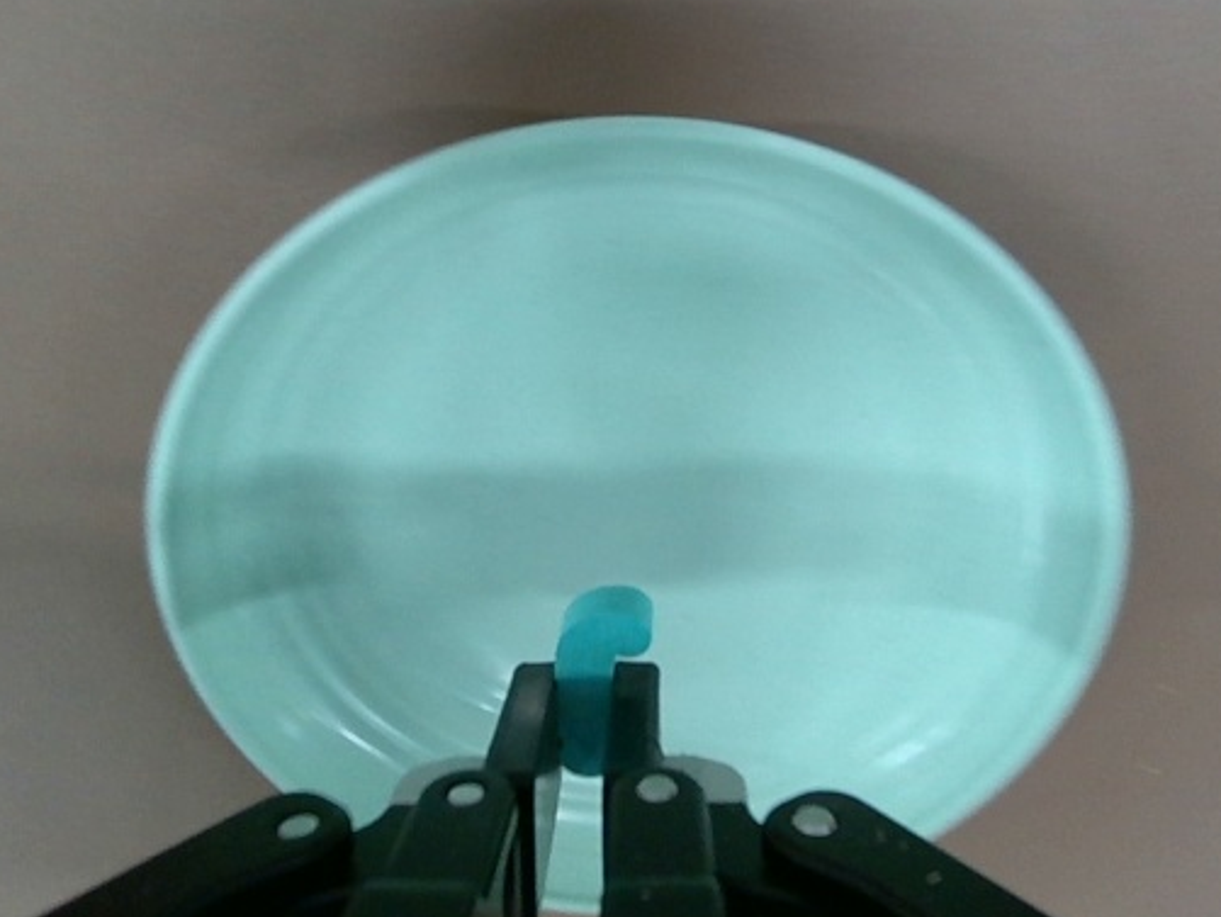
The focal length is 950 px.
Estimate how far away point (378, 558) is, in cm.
21.6
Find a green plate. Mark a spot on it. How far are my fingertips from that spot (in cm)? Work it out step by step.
Where the fingertips would meet: pixel (583, 717), depth ≈ 16.4 cm
Green plate: pixel (701, 363), depth ≈ 19.8 cm
Ahead = object depth - fingertip depth = 19.8 - 16.4 = 3.4 cm
Right of the fingertips ≈ 2.3 cm
Down from the fingertips ≈ -6.2 cm
Straight-line distance = sqrt(ahead^2 + right^2 + down^2) = sqrt(3.4^2 + 2.3^2 + (-6.2)^2) = 7.4 cm
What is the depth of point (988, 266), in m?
0.169
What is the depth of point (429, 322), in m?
0.192
